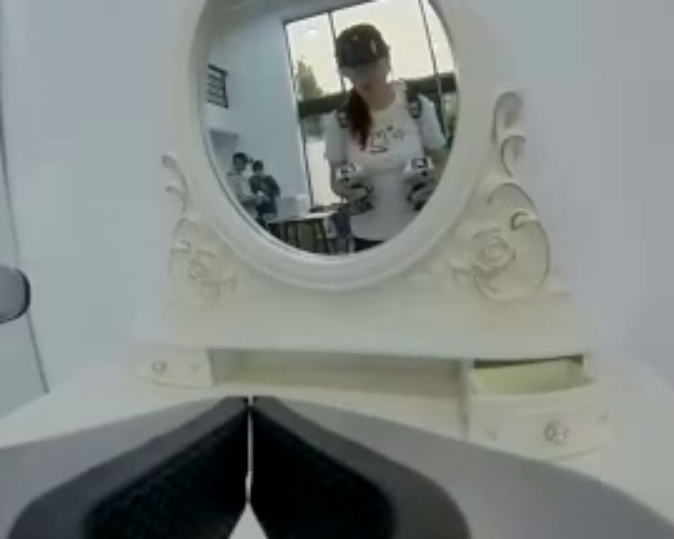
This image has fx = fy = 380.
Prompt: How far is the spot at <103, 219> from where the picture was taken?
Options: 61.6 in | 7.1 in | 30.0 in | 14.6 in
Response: 30.0 in

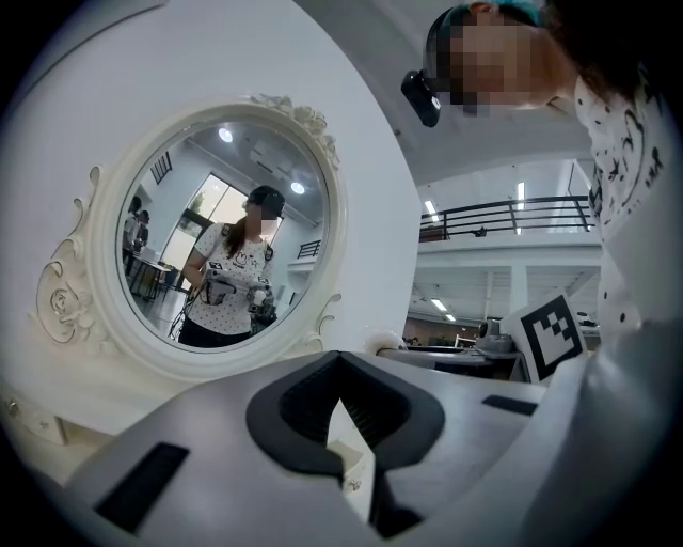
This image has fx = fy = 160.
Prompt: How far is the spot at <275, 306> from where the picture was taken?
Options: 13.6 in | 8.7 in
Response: 13.6 in

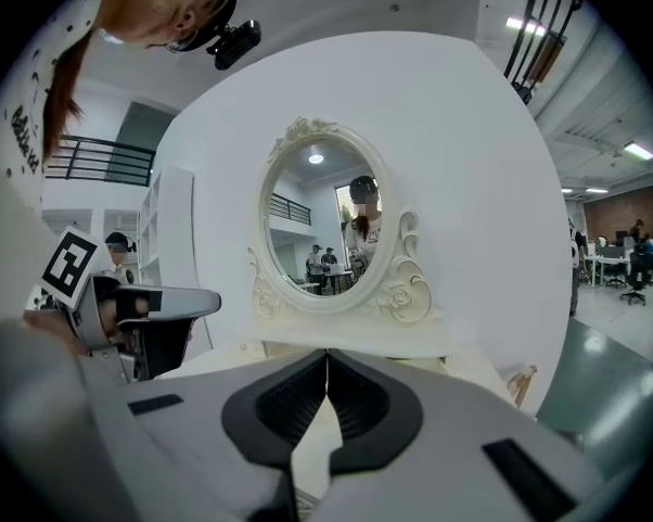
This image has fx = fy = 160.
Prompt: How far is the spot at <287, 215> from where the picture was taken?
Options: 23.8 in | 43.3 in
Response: 23.8 in

